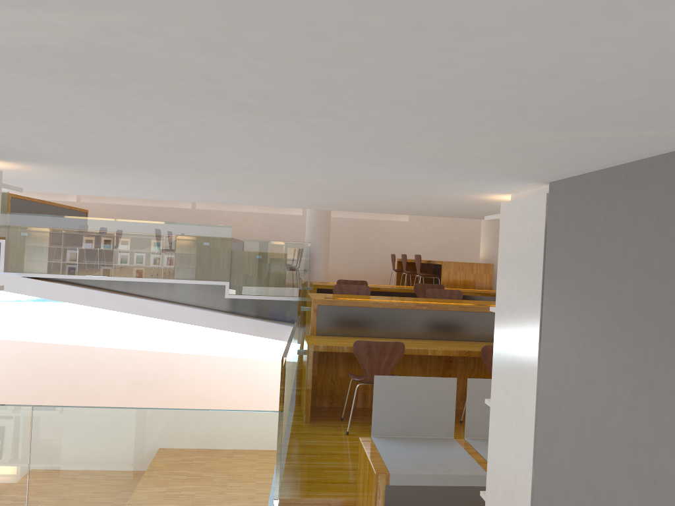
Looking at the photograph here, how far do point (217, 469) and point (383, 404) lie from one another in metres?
0.92

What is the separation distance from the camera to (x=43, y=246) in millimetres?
7542

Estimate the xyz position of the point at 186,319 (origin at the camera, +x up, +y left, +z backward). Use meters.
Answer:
(-0.89, 2.02, -7.85)

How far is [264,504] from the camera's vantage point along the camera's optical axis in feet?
9.80

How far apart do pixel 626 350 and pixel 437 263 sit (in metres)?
7.47

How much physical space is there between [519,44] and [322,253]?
9.36 m

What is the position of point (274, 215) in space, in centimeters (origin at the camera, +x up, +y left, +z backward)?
(75, 127, -1178)

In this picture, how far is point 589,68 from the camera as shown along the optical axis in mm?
697

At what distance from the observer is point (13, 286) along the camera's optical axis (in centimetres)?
745

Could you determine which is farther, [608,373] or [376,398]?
[376,398]

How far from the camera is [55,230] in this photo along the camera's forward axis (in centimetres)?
757

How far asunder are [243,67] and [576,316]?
3.61ft

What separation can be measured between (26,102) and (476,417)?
2.80 m

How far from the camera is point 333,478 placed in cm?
342

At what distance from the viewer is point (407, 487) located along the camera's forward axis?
10.3ft

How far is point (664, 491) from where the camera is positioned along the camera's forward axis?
113cm

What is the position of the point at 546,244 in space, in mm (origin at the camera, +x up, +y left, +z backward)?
(26, -604, -1691)

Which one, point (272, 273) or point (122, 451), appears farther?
point (272, 273)

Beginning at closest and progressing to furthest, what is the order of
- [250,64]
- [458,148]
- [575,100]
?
[250,64]
[575,100]
[458,148]

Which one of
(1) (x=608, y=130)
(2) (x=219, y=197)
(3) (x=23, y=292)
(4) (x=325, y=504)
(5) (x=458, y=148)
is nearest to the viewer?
(1) (x=608, y=130)

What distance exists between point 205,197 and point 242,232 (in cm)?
899

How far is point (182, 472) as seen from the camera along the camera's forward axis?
294 cm
